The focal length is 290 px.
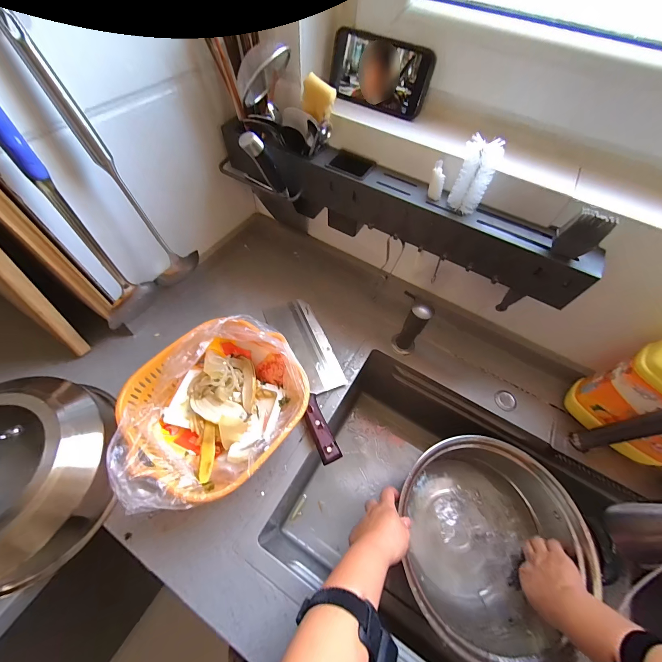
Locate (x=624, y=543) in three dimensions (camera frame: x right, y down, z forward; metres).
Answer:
(0.260, 0.189, 0.261)

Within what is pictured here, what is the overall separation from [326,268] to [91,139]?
44.1 centimetres

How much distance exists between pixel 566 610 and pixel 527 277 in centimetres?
43.4

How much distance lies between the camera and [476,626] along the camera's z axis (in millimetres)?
483

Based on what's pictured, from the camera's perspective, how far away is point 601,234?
0.327m

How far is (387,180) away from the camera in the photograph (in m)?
0.440

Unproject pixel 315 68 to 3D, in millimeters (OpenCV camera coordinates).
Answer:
(-24, -415, 466)

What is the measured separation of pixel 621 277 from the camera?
41.3cm

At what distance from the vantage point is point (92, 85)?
0.455 metres

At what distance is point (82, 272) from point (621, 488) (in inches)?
36.13

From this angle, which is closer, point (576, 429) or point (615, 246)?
point (615, 246)

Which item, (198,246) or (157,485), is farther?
(198,246)

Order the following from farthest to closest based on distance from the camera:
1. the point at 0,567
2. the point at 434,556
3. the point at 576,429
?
the point at 434,556
the point at 576,429
the point at 0,567

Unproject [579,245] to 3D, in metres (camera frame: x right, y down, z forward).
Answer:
(0.294, -0.102, 0.349)

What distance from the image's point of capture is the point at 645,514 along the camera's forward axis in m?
0.244

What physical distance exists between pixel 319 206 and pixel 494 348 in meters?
0.432

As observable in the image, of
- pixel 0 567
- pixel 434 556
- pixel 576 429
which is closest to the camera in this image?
pixel 0 567

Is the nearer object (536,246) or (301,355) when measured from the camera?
(536,246)

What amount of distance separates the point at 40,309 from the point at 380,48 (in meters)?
0.615

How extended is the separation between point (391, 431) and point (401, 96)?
64.9 centimetres

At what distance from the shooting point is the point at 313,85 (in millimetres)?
397

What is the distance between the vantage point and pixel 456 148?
377 millimetres

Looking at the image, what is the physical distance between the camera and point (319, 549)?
0.561 m
